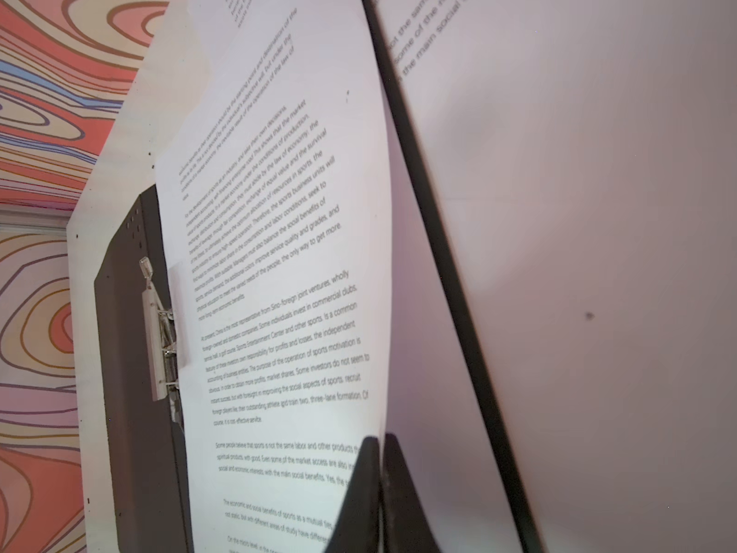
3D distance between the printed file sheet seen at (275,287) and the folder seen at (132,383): 9.8 inches
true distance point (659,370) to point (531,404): 1.2 inches
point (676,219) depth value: 2.6 inches
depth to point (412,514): 2.5 inches
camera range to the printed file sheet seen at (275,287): 6.2 inches
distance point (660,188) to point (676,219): 0.3 inches
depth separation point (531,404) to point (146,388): 7.6 inches
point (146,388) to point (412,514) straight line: 11.8 inches
